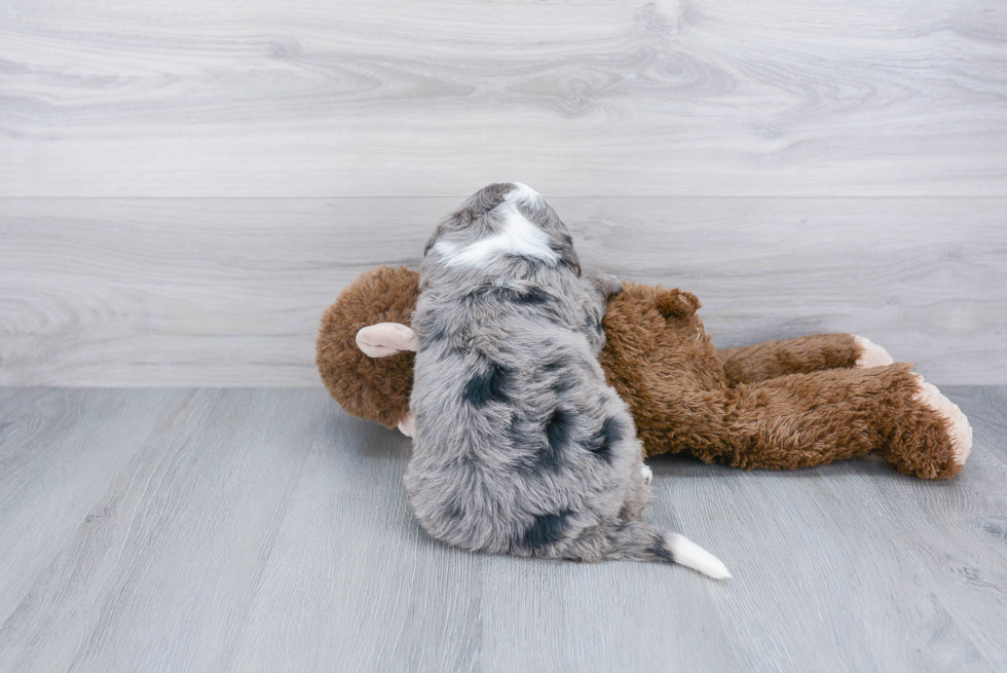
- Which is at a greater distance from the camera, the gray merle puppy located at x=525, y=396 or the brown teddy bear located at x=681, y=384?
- It's the brown teddy bear.
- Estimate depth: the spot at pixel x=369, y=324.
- That's 74.4 centimeters.
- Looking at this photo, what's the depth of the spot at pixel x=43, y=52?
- Somewhere near 79.6 centimeters.
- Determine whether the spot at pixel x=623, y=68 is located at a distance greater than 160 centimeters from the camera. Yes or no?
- no
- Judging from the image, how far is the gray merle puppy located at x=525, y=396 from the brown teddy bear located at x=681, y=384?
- Approximately 15.7 centimeters.
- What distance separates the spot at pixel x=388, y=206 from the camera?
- Depth: 82.0 centimeters.
